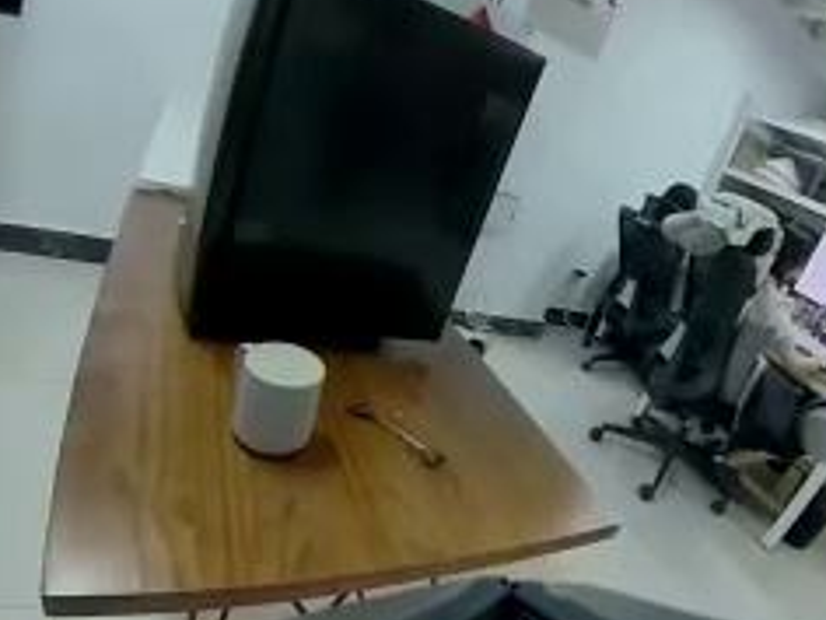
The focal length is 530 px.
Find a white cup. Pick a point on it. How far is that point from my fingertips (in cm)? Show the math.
Where the fingertips would meet: pixel (528, 572), depth ~ 11.0 cm
White cup: pixel (281, 383), depth ~ 47.7 cm
Forward = object depth - fingertip depth = 47.7 - 11.0 = 36.7 cm
Right of the fingertips ~ -20.6 cm
Down from the fingertips ~ -0.2 cm
Distance = sqrt(forward**2 + right**2 + down**2) = sqrt(36.7**2 + (-20.6)**2 + (-0.2)**2) = 42.1 cm
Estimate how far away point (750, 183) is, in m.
3.299
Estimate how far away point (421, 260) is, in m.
0.751
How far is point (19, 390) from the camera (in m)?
1.241
